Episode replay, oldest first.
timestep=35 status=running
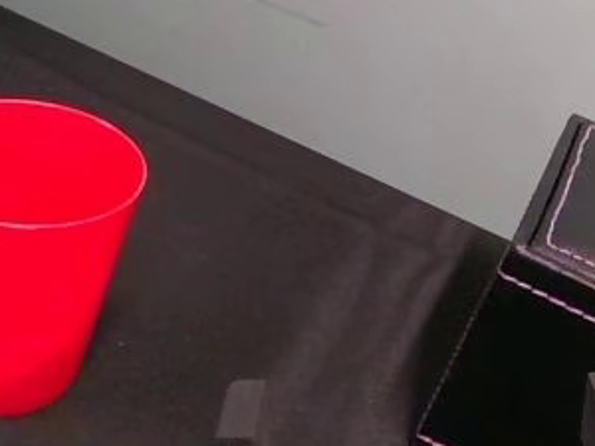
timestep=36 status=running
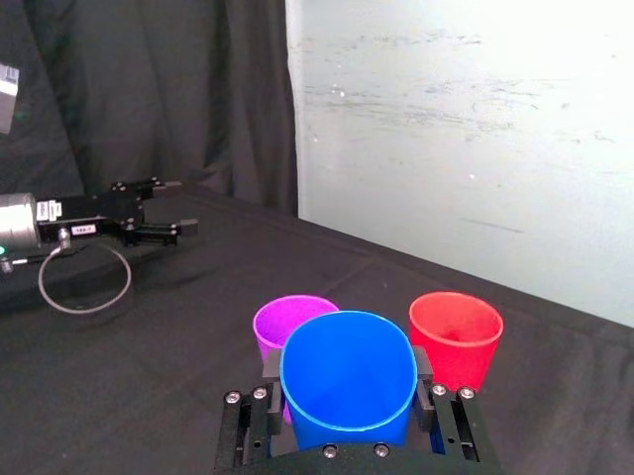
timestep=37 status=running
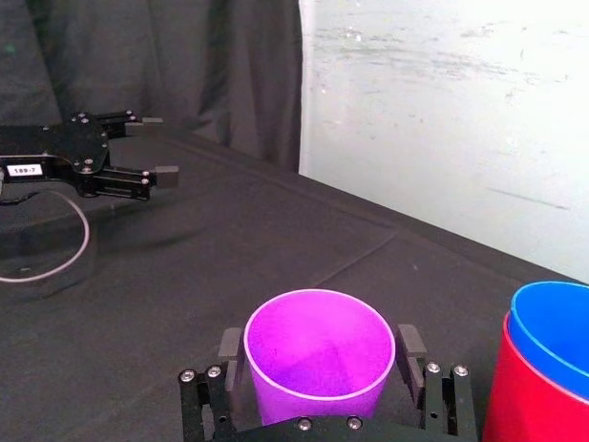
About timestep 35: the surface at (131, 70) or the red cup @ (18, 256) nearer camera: the red cup @ (18, 256)
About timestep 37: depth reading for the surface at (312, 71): 85 cm
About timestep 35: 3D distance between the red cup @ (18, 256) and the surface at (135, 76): 26 cm
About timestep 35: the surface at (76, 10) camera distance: 81 cm
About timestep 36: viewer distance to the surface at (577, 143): 61 cm
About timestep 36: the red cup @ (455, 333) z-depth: 32 cm
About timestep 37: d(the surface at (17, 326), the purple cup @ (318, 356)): 23 cm
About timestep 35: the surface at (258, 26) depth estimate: 73 cm
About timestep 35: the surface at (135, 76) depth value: 45 cm
